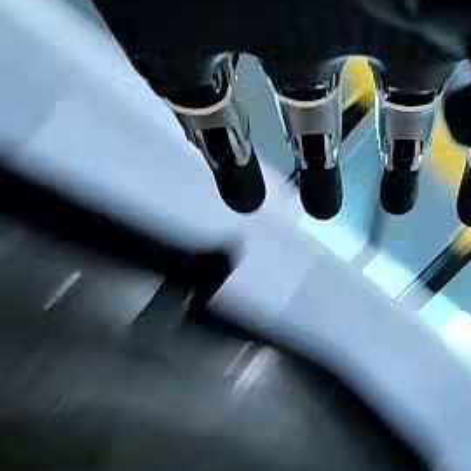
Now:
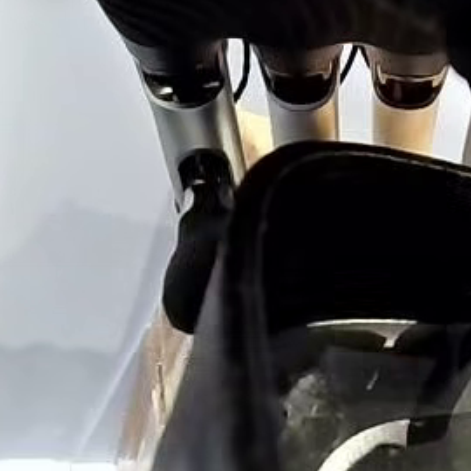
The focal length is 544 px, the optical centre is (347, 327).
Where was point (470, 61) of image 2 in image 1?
on the gripper
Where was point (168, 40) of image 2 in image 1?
on the gripper
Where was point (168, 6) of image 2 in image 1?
on the gripper
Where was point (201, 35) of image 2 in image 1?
on the gripper
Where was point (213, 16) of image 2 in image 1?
on the gripper
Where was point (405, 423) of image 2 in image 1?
out of view
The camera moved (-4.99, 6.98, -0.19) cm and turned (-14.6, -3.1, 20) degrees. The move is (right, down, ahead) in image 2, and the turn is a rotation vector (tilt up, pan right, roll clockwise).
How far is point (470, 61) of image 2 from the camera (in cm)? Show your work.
In image 1: it moves with the camera, so can't triangulate
Depth by eye: about 6.3 cm
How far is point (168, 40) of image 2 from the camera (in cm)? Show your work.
In image 1: it moves with the camera, so can't triangulate
Depth by eye: about 9.2 cm
